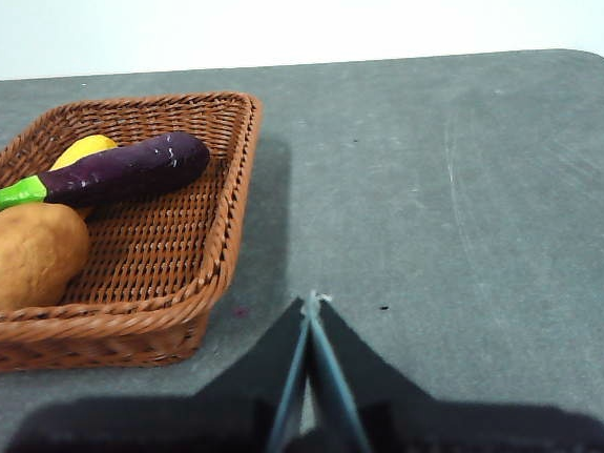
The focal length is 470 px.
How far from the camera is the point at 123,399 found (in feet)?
0.19

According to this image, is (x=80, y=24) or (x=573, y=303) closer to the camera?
(x=573, y=303)

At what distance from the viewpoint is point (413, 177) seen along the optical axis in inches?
16.72

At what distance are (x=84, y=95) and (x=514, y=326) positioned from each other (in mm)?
623

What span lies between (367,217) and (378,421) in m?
0.32

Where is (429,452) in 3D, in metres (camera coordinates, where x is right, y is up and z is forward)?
(0.014, -0.025, 0.053)

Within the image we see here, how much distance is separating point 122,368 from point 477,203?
0.29 m

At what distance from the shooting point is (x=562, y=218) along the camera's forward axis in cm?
36.0

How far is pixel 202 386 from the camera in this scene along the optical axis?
0.26 m

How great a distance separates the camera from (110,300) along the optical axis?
30.1 cm

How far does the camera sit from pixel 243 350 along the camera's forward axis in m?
0.28

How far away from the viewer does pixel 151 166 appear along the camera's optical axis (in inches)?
14.11

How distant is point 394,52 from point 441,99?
0.18 m

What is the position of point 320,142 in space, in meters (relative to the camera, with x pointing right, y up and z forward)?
(0.020, 0.089, 0.498)

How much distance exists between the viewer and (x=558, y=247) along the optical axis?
33.2 centimetres

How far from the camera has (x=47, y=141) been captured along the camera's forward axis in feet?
1.34

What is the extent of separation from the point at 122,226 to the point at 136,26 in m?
0.45

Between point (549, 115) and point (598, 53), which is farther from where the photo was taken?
point (598, 53)

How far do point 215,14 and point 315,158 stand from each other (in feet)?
1.13

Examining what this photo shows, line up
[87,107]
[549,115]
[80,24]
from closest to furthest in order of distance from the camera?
[87,107] → [549,115] → [80,24]

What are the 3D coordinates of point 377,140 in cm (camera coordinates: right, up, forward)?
(7.9, 9.0, 49.1)

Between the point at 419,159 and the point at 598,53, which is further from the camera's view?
the point at 598,53

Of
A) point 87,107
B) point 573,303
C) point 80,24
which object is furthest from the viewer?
point 80,24
